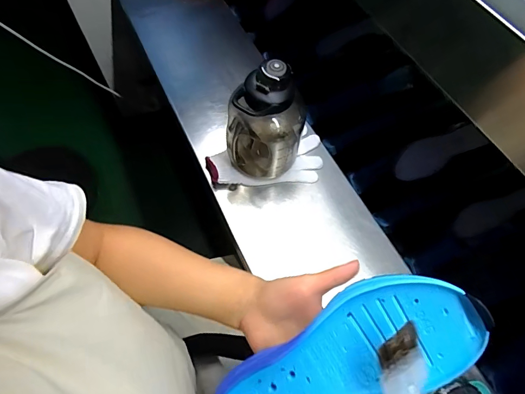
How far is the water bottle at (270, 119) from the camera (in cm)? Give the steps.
Endpoints: (270, 59), (262, 178)
Physical size: about 19.9 cm
Size in the image = sqrt((270 - 262)^2 + (178 - 59)^2) = 119 px
Focal length: about 360 px
Distance = focal length * physical size / size in the image = 360 * 19.9 / 119 = 60.2 cm
